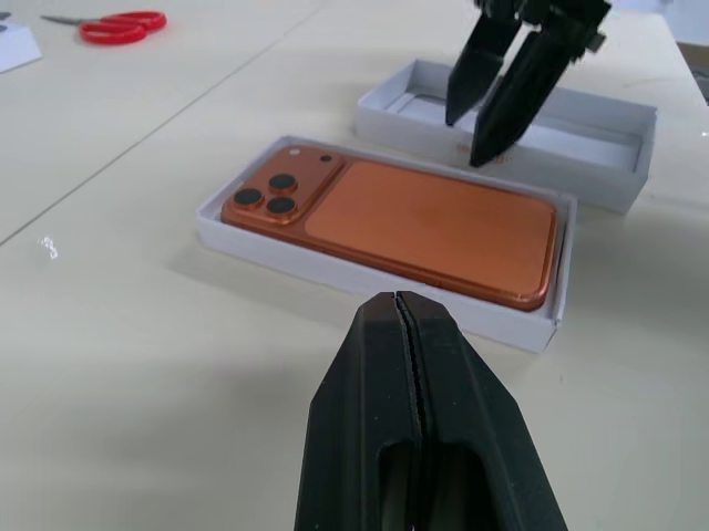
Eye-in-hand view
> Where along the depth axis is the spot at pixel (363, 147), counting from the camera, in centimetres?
29.9 cm.
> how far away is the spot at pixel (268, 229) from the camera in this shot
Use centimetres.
21.0 cm.
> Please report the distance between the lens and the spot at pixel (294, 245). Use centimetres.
20.9 cm.
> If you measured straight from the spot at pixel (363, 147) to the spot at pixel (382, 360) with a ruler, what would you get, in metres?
0.250 m.
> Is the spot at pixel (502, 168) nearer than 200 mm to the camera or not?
No.
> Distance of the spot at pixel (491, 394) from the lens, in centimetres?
6.5 cm.
